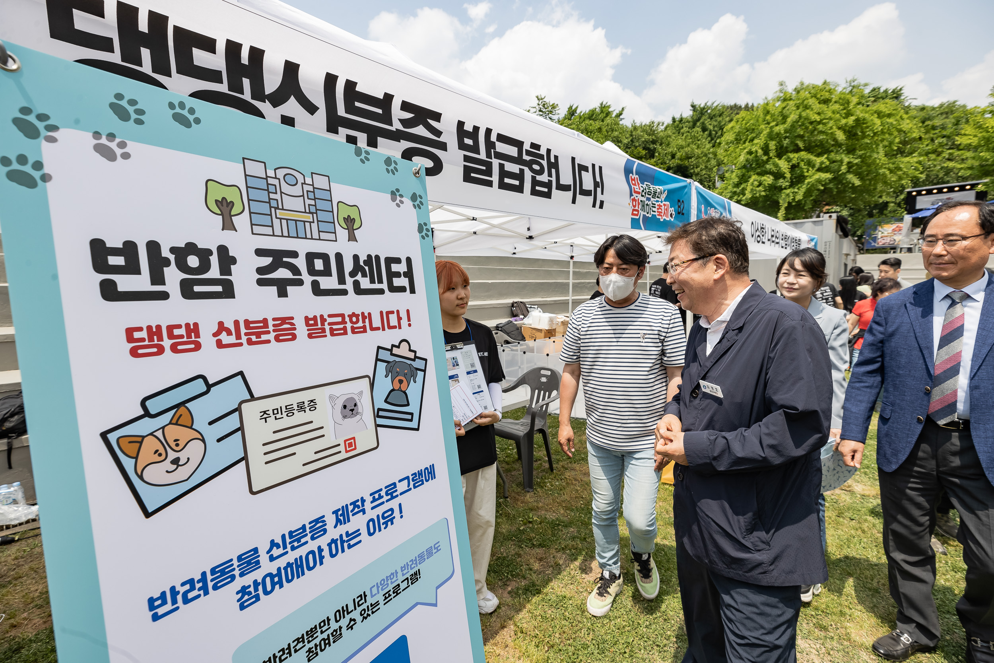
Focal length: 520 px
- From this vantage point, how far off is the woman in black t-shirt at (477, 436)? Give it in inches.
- 86.3 in
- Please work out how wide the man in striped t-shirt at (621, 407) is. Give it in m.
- 0.442 m
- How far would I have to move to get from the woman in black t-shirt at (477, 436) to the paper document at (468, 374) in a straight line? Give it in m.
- 0.287 m
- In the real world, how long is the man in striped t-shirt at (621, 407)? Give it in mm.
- 1652 mm
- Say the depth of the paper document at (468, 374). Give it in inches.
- 83.0 in
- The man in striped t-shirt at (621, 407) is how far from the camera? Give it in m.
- 2.210 m
